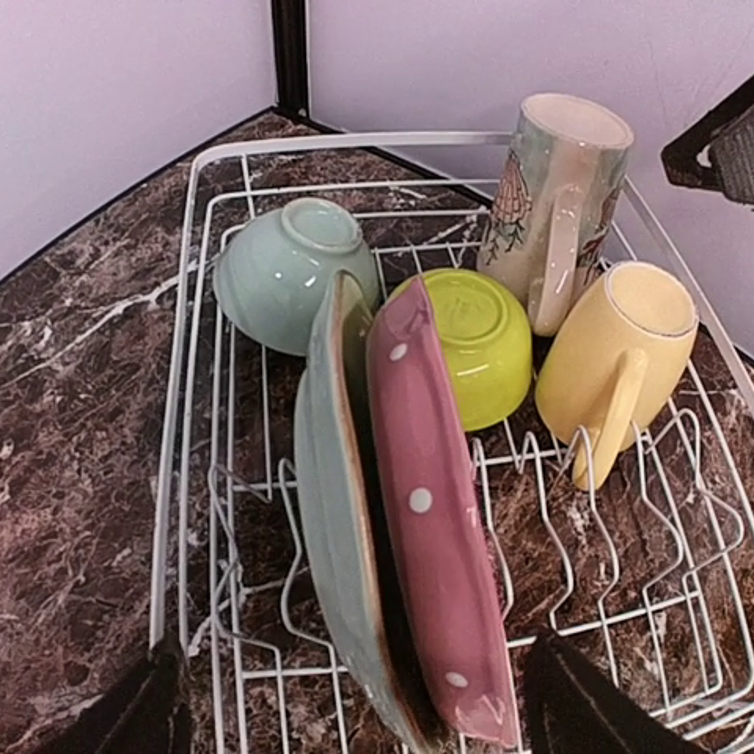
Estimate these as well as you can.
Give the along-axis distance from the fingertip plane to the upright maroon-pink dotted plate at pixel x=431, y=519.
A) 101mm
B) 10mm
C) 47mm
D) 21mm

C) 47mm

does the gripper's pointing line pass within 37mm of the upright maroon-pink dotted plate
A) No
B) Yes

B) Yes

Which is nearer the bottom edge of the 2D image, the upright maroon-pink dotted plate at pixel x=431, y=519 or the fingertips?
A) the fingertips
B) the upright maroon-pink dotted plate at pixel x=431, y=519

A) the fingertips

